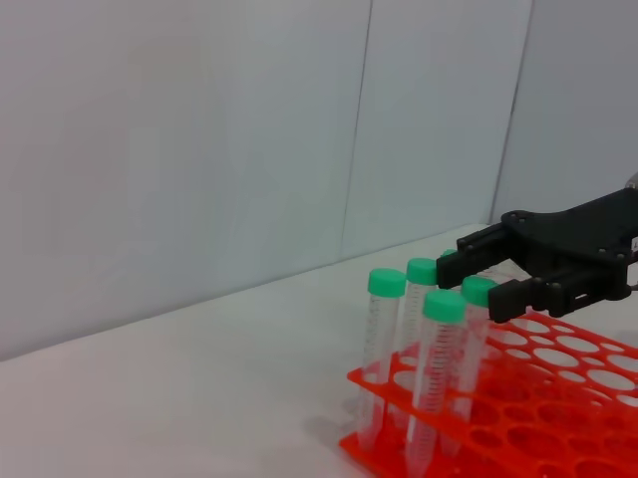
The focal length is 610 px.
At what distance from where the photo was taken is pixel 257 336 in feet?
1.68

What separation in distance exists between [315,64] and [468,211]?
1.393 ft

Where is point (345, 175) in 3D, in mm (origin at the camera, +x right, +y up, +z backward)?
(37, 74, -684)

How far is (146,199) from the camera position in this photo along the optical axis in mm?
499

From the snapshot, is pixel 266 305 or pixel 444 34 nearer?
pixel 266 305

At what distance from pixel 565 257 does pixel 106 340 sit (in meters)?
0.34

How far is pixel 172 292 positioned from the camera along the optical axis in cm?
54.6

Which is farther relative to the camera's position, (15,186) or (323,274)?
(323,274)

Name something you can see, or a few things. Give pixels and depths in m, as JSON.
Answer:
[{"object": "rack", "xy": [558, 399], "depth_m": 0.358}, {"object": "tube", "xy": [478, 291], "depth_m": 0.331}]

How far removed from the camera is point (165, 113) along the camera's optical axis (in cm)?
49.2

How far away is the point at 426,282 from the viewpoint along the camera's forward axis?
0.36 m

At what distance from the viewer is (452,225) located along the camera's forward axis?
0.90m

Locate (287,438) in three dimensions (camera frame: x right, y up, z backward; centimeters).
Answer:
(-1.5, -12.4, -38.3)

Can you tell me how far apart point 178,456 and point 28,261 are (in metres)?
0.19

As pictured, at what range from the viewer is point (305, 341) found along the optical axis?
1.681ft

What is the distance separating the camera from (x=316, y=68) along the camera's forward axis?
1.979 feet

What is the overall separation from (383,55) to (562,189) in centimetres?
39.8

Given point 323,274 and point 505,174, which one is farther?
point 505,174
